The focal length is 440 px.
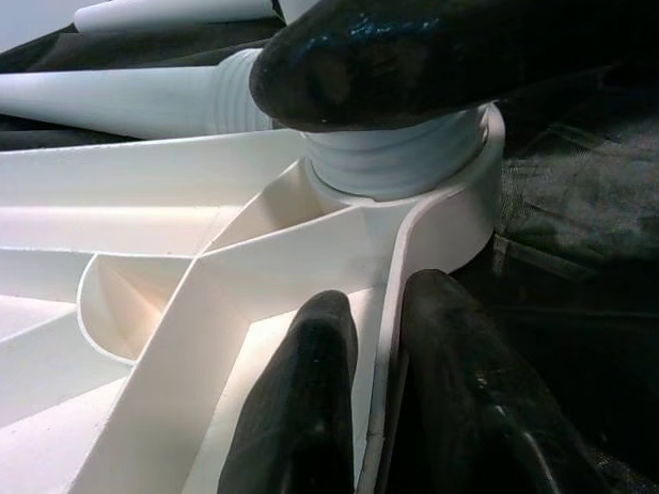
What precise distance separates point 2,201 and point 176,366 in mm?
189

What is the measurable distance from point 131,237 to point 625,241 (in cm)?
17.6

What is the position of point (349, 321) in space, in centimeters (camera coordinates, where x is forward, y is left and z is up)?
(8.9, -0.4, -1.5)

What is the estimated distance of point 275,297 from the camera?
0.126 m

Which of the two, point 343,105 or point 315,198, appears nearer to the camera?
point 343,105

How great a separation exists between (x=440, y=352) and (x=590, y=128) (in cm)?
10.5

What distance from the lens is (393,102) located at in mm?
71

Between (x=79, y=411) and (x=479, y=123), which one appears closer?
(x=479, y=123)

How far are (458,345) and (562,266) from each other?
0.058 m

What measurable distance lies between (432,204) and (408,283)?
2.1 centimetres

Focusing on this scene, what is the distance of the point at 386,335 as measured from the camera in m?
0.083

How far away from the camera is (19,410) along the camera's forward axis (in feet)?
0.468

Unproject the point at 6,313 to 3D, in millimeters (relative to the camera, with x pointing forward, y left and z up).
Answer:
(179, 133, -27)

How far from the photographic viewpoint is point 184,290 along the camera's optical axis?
111 mm

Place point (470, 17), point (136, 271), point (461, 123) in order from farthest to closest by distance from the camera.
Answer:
point (136, 271), point (461, 123), point (470, 17)

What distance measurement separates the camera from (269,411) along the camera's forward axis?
60mm

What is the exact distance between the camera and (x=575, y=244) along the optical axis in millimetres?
110

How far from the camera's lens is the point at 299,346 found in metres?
0.071

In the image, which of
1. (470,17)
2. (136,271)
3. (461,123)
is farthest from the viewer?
(136,271)

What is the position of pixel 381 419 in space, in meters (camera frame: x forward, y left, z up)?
(0.077, -0.009, -0.031)

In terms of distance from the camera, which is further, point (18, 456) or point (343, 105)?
point (18, 456)

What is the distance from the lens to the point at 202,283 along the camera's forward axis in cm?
11.8
